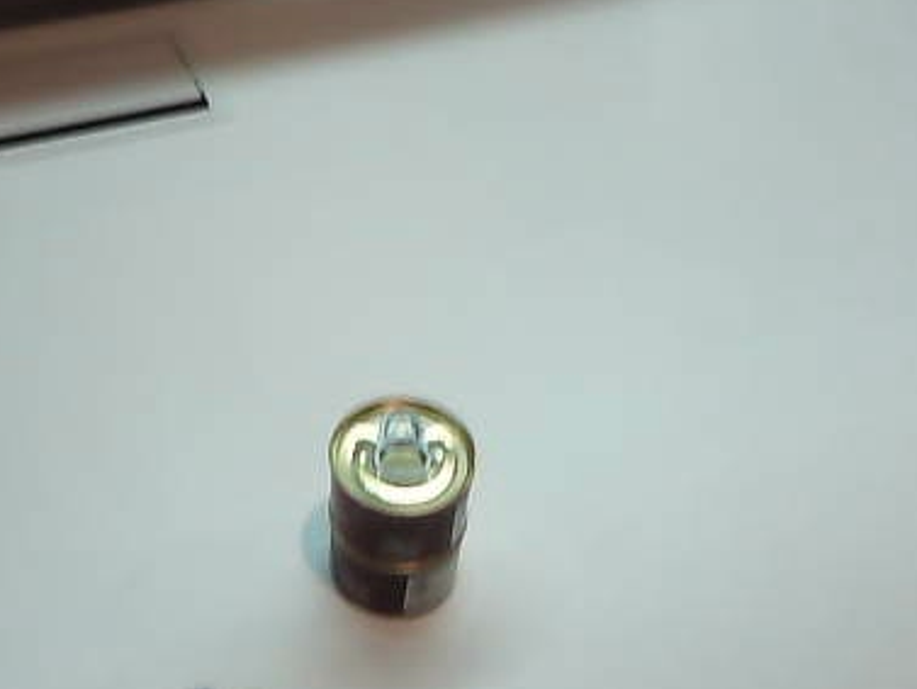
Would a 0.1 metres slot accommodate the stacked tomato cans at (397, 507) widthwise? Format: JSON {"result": true}
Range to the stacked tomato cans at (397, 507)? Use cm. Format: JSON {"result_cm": 39.0}
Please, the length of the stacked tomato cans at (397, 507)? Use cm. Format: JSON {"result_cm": 8.6}
